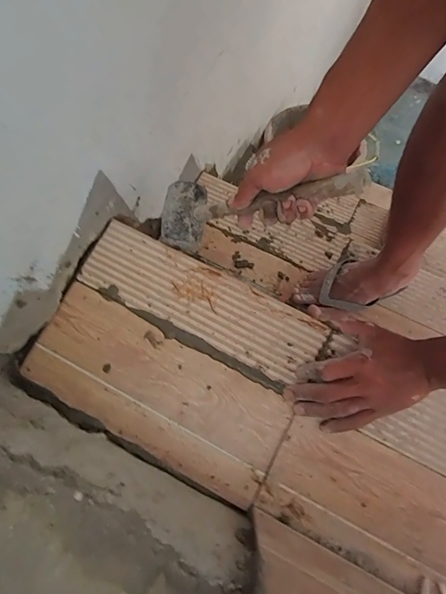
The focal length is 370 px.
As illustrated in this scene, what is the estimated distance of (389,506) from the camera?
1.427 ft

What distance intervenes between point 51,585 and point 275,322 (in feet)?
1.12

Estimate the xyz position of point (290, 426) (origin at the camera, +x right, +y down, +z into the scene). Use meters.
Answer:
(0.084, 0.161, 0.460)

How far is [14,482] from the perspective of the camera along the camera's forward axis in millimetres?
290

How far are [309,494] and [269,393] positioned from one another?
12.6 centimetres

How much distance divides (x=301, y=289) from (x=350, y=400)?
28.7cm

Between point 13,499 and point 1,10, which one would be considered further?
point 1,10

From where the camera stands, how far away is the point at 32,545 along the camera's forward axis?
0.867 ft

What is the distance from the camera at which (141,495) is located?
1.137 ft

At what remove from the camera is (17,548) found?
0.866ft

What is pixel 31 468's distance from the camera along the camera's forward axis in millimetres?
304

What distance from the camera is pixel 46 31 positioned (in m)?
0.43

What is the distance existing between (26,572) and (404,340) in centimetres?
42.0

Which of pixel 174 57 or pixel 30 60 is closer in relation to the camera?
pixel 30 60

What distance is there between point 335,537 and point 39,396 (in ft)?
1.32

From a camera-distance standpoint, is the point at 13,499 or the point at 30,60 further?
the point at 30,60

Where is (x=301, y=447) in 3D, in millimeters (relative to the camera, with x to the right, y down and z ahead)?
(96, 183, 451)

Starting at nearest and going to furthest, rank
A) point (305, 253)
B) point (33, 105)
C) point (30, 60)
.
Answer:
point (30, 60), point (33, 105), point (305, 253)

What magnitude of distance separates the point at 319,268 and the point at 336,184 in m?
0.39

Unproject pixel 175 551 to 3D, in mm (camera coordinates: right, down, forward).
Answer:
(-37, 200, 290)

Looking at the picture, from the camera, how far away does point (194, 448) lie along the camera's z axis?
46.0cm

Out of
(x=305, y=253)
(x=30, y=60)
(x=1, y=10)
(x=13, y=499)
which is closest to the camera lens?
(x=13, y=499)

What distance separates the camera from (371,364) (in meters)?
0.41
